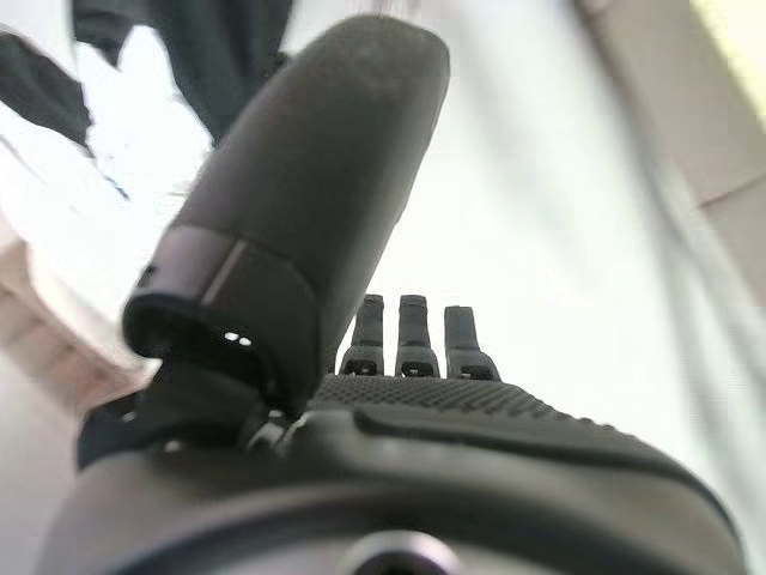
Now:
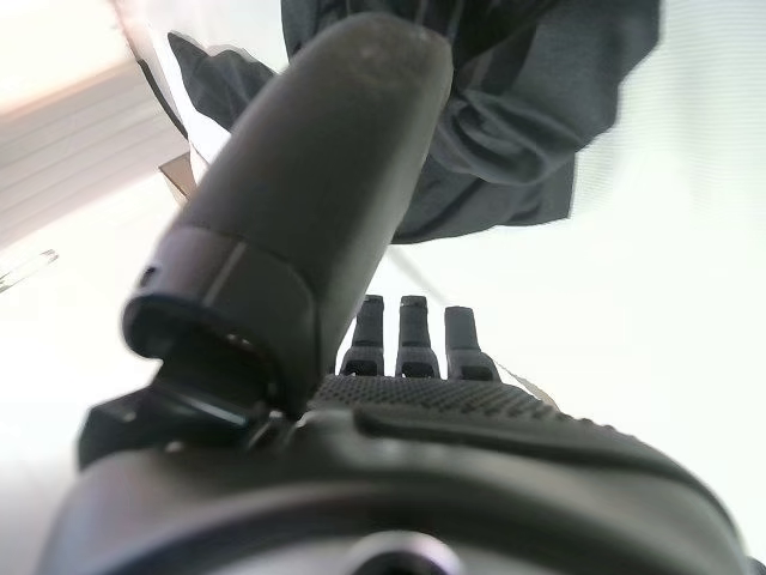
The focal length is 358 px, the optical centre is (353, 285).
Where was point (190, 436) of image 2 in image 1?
on the gripper
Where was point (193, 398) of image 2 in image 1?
on the gripper
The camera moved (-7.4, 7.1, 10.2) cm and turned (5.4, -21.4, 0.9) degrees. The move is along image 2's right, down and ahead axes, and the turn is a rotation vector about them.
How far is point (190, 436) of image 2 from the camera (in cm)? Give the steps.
Same point in image 1: it moves with the camera, so can't triangulate
Depth ≈ 5.4 cm
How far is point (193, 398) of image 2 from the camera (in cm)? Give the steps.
Same point in image 1: it moves with the camera, so can't triangulate
Depth ≈ 5.2 cm
